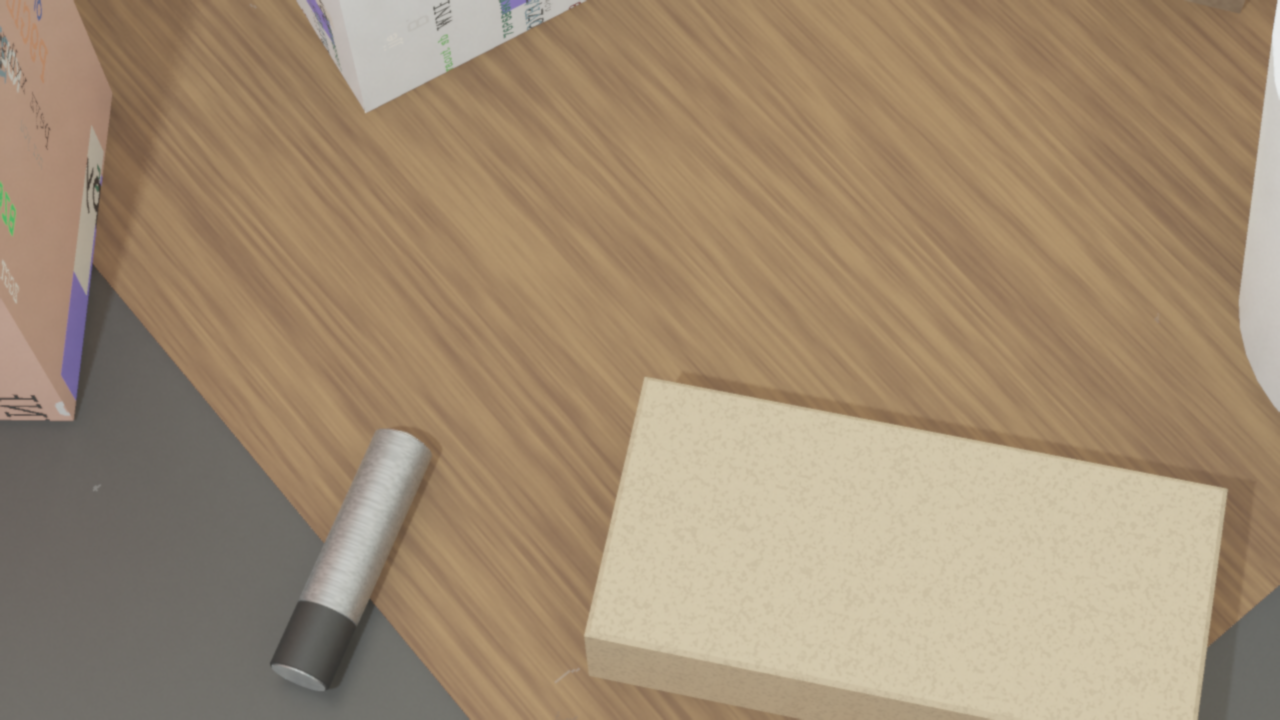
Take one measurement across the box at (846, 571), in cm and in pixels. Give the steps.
True size ≈ 9.5 cm
Edge pixels: (610, 526), (1207, 641)
Size in the image = √((1207 − 610)² + (641 − 526)²) = 608 px
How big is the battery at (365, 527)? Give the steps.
True size ≈ 4.5 cm
Edge pixels: (295, 683), (409, 433)
Size in the image = √((409 − 295)² + (683 − 433)²) = 275 px
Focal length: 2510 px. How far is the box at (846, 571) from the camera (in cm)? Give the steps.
Distance = focal length × true size / size in the image = 2510 × 9.5 / 608 = 39.2 cm
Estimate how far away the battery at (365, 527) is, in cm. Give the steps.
Distance = focal length × true size / size in the image = 2510 × 4.5 / 275 = 41.1 cm
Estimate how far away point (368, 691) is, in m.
0.413
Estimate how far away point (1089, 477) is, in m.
0.400
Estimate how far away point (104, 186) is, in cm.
45.0
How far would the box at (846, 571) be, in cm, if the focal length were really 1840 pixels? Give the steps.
Distance = focal length × true size / size in the image = 1840 × 9.5 / 608 = 28.8 cm
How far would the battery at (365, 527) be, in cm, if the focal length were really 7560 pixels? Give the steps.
Distance = focal length × true size / size in the image = 7560 × 4.5 / 275 = 123.7 cm
